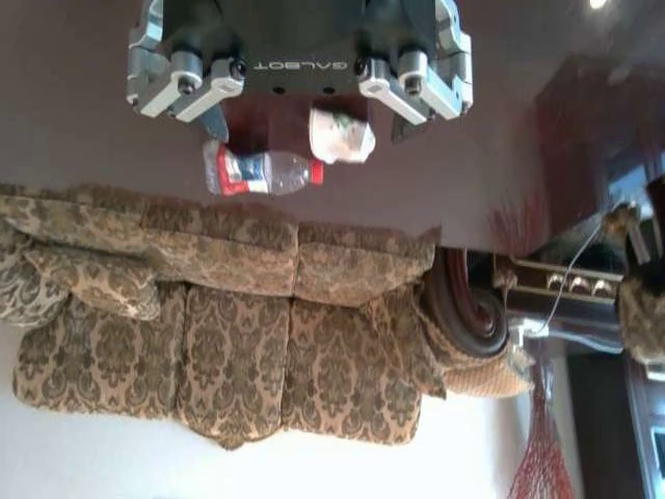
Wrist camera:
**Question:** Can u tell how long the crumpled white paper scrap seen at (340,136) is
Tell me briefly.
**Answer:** About 107mm, I think.

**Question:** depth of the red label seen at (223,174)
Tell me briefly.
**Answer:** Around 633mm.

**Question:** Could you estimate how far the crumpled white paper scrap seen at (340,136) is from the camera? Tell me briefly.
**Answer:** About 536mm from the camera.

